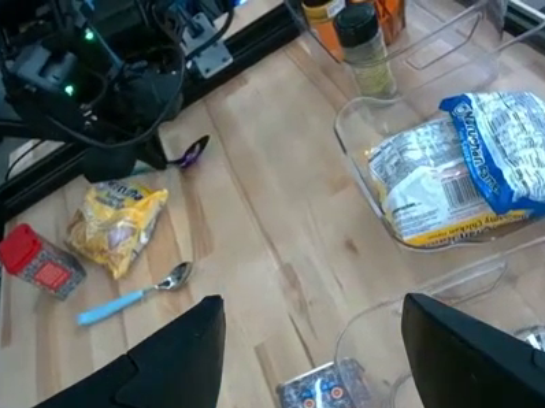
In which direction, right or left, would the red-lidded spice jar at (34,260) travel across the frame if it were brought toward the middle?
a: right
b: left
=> a
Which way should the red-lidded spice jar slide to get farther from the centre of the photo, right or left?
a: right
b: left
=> b
